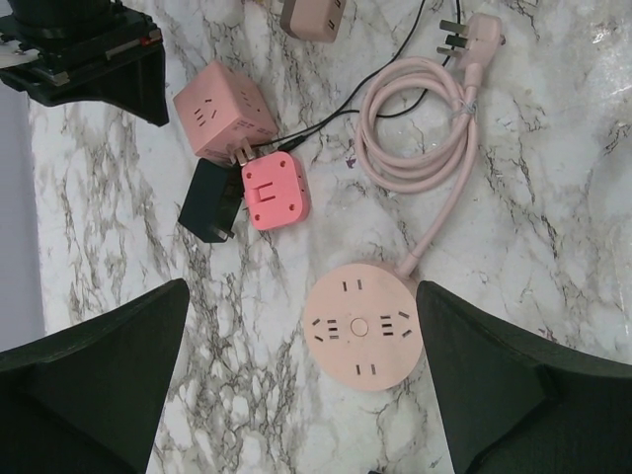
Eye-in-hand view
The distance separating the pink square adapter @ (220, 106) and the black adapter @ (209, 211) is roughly 9.8 centimeters.
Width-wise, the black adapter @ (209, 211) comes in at 5.2 centimeters.
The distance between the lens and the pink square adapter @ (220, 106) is 32.0 centimeters.
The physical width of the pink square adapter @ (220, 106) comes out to 7.8 centimeters.
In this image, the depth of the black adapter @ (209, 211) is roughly 36.5 centimeters.
